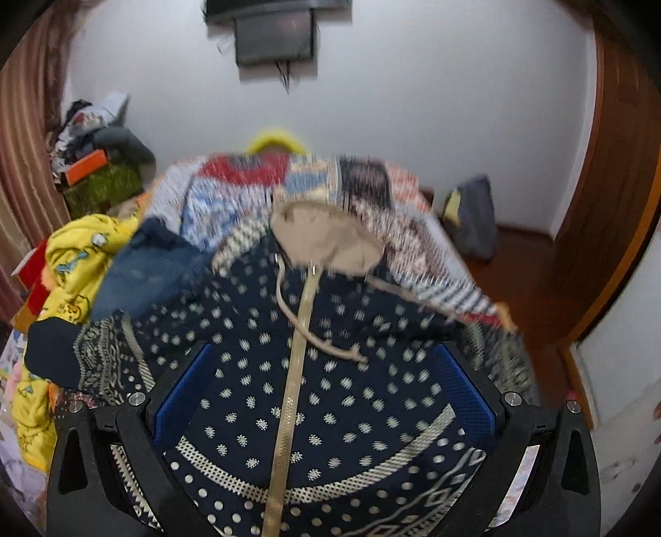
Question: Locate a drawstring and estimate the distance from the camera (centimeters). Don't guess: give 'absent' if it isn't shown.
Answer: column 319, row 342, 26 centimeters

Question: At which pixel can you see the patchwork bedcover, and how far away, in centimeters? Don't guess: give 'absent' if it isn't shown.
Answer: column 256, row 194, 61 centimeters

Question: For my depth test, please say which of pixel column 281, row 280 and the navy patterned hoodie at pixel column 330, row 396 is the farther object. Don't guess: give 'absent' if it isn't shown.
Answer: pixel column 281, row 280

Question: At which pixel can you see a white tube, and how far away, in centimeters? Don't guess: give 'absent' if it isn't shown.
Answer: absent

